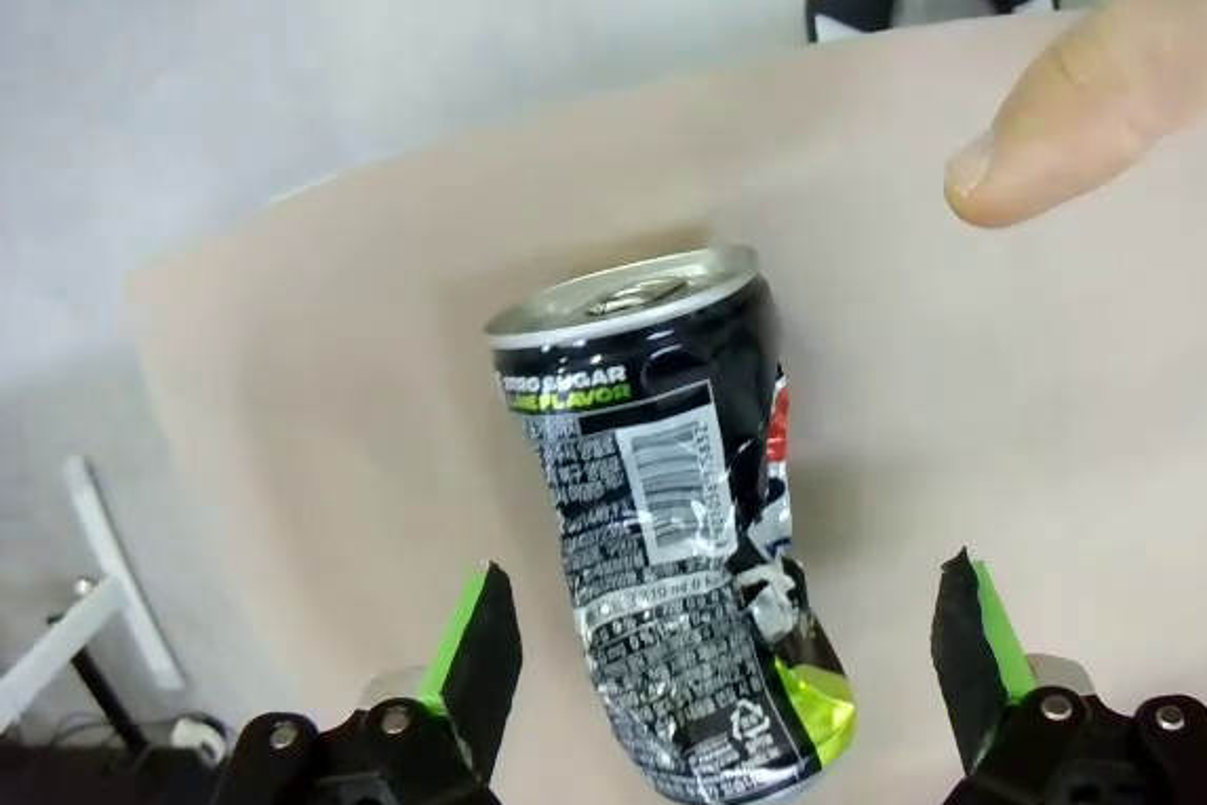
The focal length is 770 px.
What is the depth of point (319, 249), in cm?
15.6
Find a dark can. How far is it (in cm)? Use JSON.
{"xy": [639, 371], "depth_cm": 11.6}
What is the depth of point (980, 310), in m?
0.165
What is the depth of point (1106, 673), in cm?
19.9
